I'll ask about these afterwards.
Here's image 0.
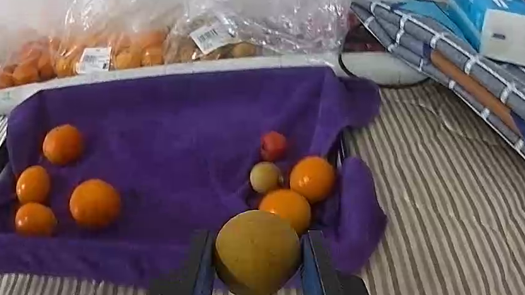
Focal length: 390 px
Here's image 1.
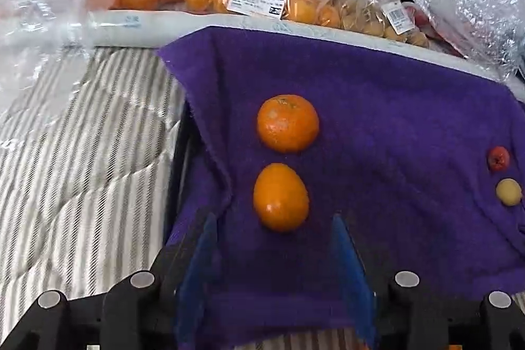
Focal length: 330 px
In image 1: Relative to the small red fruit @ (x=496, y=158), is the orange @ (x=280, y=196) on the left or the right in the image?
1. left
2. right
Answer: 1. left
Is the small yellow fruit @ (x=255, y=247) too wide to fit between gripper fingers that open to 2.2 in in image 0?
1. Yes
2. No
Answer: 2. No
